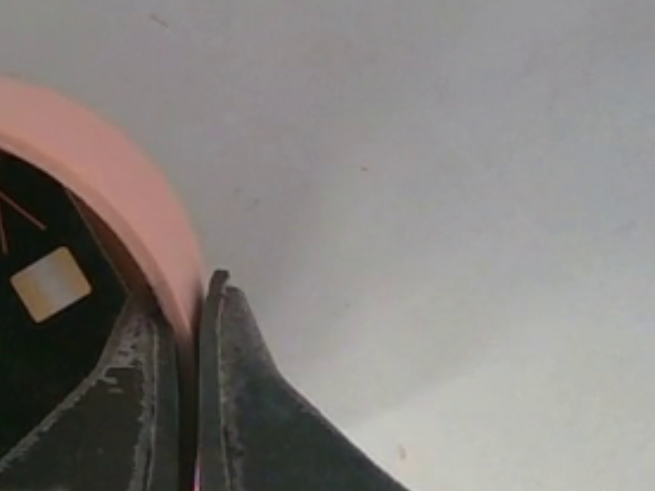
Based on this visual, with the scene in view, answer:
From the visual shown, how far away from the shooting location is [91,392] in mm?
97

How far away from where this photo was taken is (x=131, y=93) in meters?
0.175

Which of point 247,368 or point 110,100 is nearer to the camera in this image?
point 247,368

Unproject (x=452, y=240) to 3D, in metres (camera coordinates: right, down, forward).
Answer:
(0.022, -0.001, 0.192)

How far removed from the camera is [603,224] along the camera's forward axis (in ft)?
0.641

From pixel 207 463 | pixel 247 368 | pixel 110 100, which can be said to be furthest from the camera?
pixel 110 100

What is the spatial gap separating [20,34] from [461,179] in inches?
3.25

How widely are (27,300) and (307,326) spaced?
0.179 feet

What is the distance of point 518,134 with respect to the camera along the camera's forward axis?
0.188 meters

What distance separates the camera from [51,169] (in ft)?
0.479

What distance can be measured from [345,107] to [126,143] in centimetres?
3.9

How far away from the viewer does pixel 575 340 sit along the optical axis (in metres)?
0.202

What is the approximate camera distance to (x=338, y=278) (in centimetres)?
19.1

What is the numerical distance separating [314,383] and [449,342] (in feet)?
0.087

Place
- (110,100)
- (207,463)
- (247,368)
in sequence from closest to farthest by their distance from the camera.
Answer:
(207,463) < (247,368) < (110,100)

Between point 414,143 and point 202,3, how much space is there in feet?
0.148

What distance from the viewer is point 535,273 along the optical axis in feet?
0.645

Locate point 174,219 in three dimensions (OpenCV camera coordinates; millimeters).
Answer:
(-27, -5, 175)

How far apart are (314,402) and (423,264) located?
34mm

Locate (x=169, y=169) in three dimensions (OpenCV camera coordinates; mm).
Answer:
(-29, -14, 181)

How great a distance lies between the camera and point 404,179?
18.7cm

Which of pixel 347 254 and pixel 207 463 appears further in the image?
pixel 347 254

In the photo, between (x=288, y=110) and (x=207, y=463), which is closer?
(x=207, y=463)
